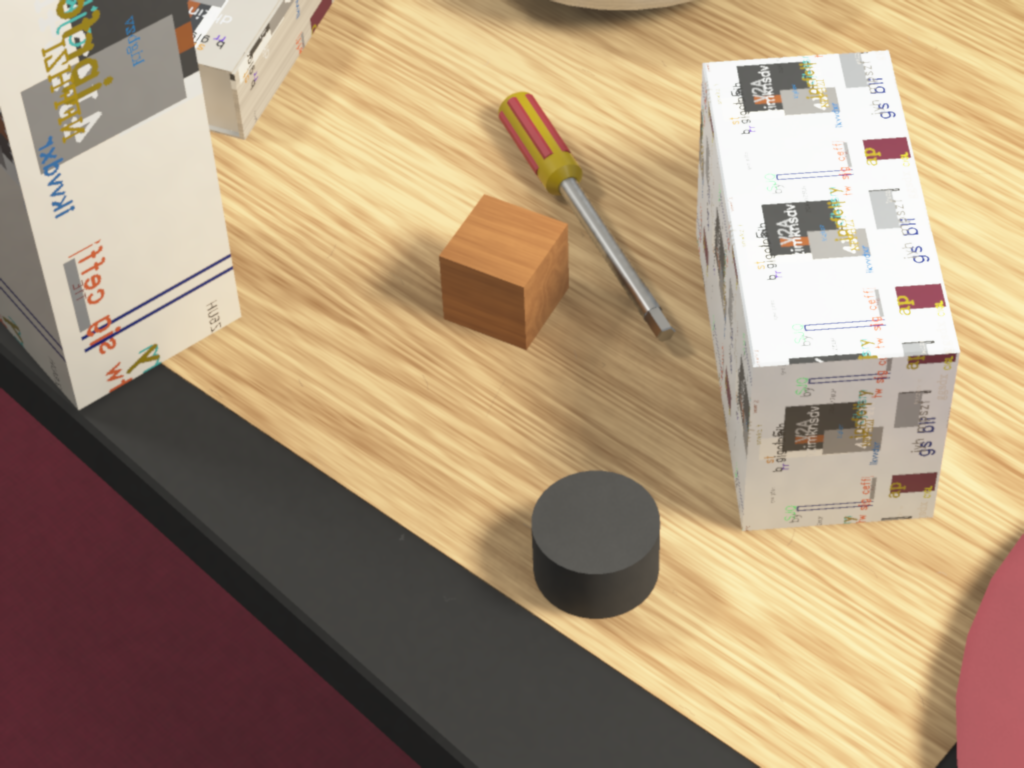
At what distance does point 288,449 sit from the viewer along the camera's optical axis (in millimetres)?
818

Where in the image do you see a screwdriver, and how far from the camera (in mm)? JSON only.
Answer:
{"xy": [566, 184], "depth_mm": 875}

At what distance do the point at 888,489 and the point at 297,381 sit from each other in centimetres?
19.9

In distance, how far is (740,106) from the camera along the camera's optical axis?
0.796m

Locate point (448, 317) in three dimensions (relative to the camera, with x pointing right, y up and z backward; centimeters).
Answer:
(-2.1, 2.2, -84.9)

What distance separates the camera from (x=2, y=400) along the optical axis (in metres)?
2.056

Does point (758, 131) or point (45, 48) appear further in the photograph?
point (758, 131)

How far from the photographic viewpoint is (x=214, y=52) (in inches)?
35.05

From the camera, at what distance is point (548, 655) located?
30.08 inches

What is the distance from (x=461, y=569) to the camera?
0.786 meters

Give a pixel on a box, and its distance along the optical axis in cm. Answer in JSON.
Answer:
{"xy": [822, 292], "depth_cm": 74.5}

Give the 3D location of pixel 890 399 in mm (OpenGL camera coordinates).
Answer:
(112, -5, -744)

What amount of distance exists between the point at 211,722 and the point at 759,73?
114.3 cm

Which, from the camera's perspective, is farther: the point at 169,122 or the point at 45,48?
the point at 169,122

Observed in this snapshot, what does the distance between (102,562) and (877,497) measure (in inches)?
49.15

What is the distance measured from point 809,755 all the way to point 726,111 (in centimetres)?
20.4

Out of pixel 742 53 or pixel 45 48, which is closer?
pixel 45 48

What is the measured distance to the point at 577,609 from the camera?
30.24 inches

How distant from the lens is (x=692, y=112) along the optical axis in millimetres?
911
